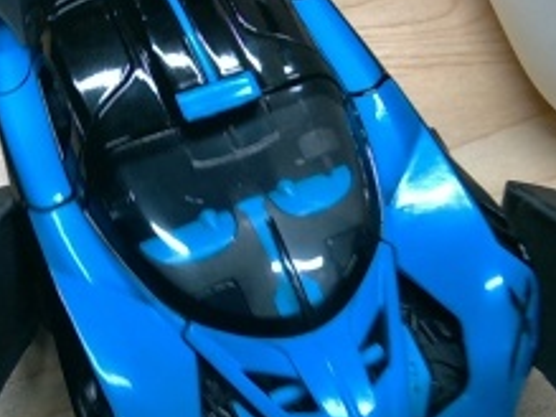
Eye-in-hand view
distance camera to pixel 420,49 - 0.13 m
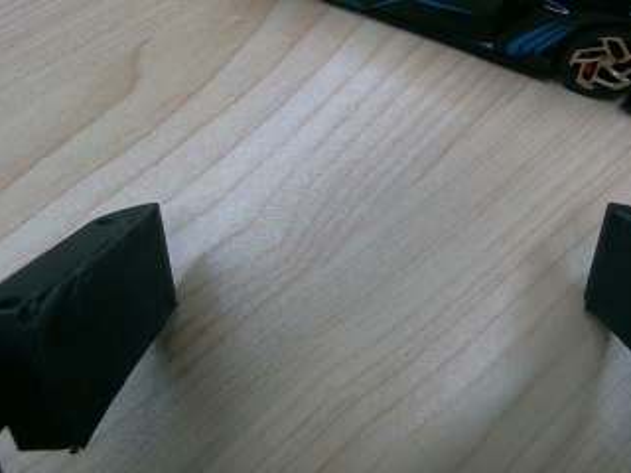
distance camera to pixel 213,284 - 0.10 m
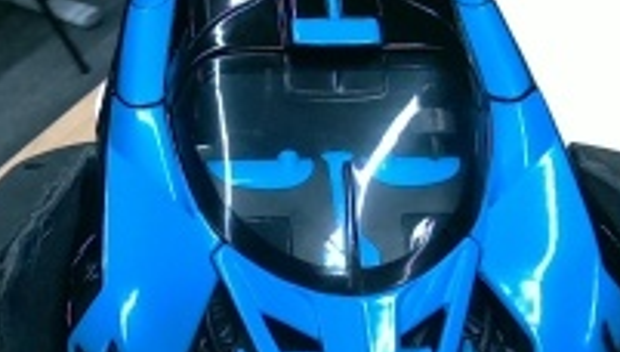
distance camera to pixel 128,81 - 0.09 m
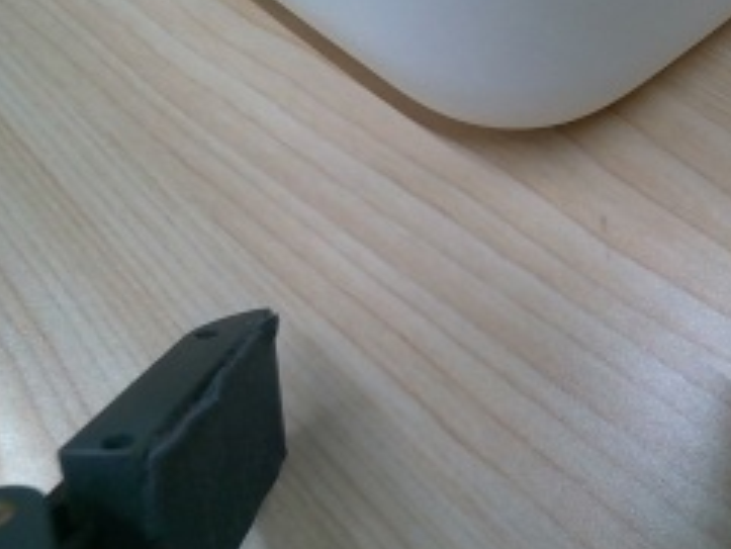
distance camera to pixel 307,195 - 0.13 m
